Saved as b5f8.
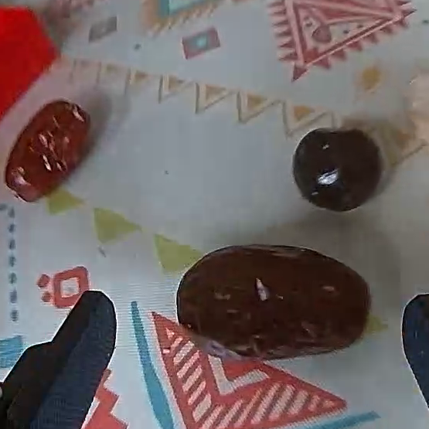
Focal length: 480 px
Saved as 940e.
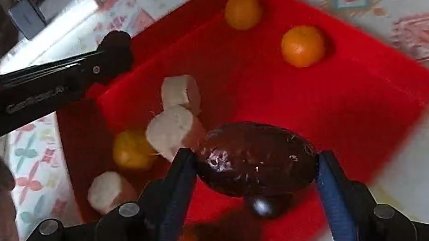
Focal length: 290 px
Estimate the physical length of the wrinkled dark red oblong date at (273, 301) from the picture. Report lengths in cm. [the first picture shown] 5.1 cm
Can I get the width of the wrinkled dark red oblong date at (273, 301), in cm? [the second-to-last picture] 3.0 cm
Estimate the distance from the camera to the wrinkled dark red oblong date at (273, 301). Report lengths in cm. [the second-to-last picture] 11.3 cm
